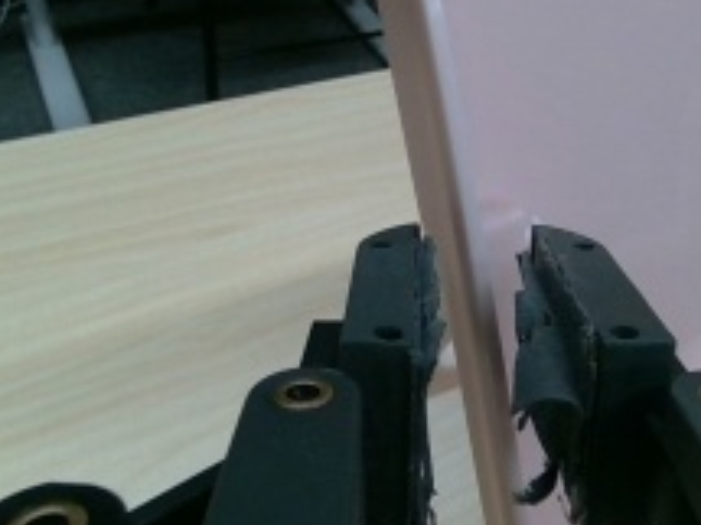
1. Which has the lower depth value, point (30, 37) or point (513, 167)? Format: JSON
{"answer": "point (513, 167)"}
2. Which lies at the greater depth: point (663, 269) or point (223, 317)? Format: JSON
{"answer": "point (223, 317)"}
3. Along the viewing direction, how far away is point (656, 135)? In millimeters, please. Format: JSON
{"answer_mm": 153}
4. I'd like the distance from the camera to point (692, 89). In millimeters, please. Format: JSON
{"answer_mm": 156}
5. Find the distance between point (89, 412) and the camera. In millimeters, please. Format: JSON
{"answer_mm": 302}
6. Q: distance between point (692, 89) and point (663, 269)? In millimeters, please. Format: JSON
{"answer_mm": 42}
